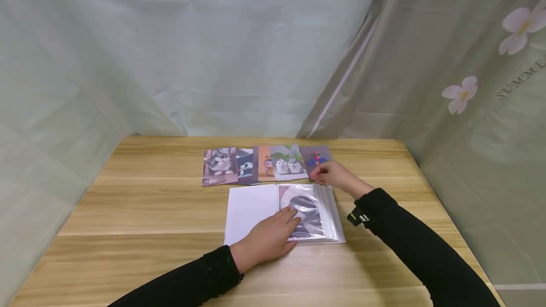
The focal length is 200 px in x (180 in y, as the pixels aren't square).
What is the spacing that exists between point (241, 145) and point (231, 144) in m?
0.033

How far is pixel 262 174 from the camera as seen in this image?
617mm

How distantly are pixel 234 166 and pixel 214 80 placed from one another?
0.922 feet

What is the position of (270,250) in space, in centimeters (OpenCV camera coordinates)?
(-0.5, 20.7, 38.9)

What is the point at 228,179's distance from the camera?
1.960 ft

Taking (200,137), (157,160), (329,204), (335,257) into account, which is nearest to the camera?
(335,257)

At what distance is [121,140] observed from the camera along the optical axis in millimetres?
701

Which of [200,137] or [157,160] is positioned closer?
[157,160]

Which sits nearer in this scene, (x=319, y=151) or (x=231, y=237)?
(x=231, y=237)

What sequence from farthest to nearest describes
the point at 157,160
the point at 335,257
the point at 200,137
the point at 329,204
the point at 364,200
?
the point at 200,137 > the point at 157,160 > the point at 329,204 > the point at 335,257 > the point at 364,200

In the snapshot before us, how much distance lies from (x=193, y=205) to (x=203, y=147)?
22.2 centimetres

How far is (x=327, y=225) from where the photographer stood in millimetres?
496

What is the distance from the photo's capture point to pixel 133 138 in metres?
0.710

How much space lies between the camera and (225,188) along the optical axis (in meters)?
0.579

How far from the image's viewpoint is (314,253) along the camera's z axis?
477 mm

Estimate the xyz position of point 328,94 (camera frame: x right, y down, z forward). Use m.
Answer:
(0.159, -0.187, 0.568)

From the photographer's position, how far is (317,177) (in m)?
0.545

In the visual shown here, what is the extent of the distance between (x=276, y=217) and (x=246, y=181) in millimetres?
183

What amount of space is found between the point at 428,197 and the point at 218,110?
2.316 feet

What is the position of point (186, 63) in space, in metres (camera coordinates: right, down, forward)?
(-0.210, -0.244, 0.500)

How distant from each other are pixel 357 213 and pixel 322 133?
1.181 ft

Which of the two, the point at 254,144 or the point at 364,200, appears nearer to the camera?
the point at 364,200

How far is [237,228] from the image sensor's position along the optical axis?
497 millimetres
